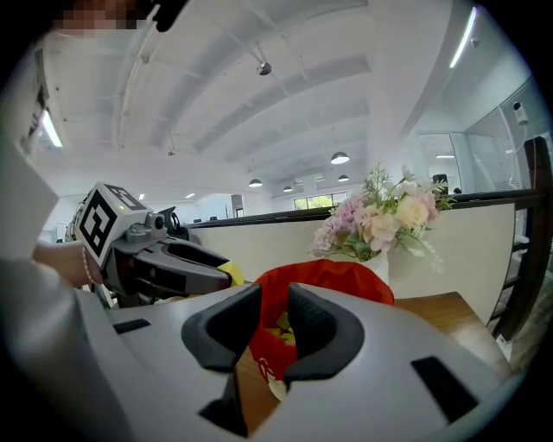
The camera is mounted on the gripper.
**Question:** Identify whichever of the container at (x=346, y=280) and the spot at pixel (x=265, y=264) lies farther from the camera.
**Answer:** the spot at pixel (x=265, y=264)

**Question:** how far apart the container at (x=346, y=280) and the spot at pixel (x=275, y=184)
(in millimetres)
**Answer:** 6360 millimetres

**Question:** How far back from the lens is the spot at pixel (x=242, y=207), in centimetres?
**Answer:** 565.5 centimetres

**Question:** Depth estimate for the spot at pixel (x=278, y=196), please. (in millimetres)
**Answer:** 6295 millimetres

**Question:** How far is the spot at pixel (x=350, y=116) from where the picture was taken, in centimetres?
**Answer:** 276.2 centimetres

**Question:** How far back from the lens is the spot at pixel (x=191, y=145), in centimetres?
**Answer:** 334.6 centimetres

